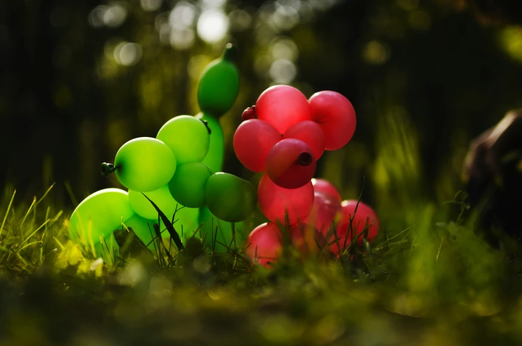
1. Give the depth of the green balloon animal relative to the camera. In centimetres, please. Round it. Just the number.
64
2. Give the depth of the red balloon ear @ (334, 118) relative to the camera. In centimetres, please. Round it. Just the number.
65
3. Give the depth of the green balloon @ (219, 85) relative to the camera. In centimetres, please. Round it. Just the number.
70
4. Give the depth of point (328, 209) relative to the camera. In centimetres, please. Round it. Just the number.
68
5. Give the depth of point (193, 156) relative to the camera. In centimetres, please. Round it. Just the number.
65
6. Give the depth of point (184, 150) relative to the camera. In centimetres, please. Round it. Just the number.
64
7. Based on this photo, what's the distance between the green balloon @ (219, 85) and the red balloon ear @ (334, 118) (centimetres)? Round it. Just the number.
13
